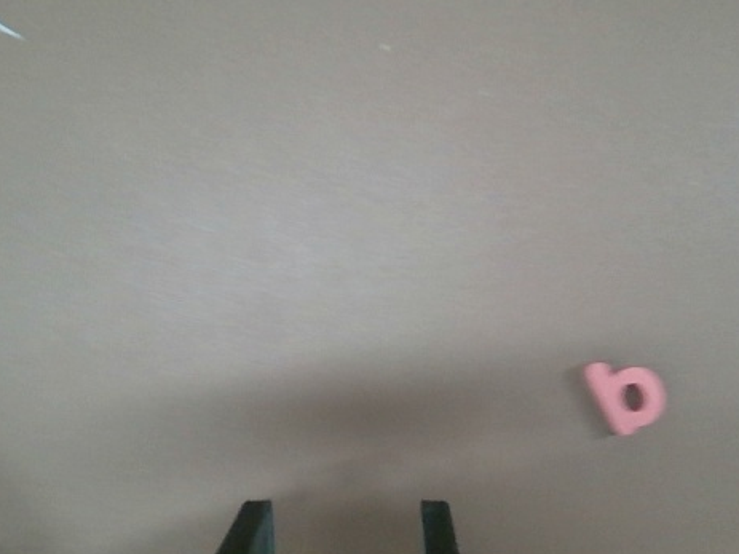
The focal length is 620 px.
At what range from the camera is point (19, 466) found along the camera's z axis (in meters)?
0.239

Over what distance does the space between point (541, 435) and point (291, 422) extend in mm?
103

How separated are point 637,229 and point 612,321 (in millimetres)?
41

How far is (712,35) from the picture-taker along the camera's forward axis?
10.50 inches

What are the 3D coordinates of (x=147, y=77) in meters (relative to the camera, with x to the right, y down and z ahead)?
(-0.089, -0.080, 0.251)

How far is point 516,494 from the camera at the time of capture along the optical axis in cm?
24.9

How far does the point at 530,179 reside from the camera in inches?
10.14

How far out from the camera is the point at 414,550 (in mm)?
245

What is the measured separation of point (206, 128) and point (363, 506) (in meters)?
0.164

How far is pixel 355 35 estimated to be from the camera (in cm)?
25.7

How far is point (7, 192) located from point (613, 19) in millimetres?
259

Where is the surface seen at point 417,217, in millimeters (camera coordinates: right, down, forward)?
(20, -24, 254)

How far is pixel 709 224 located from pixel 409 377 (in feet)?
0.475

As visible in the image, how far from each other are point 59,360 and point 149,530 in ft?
0.248

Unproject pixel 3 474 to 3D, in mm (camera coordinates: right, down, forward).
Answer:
(-141, 77, 238)

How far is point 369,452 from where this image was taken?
0.247 metres

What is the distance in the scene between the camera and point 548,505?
250mm

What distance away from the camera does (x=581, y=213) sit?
0.258 meters
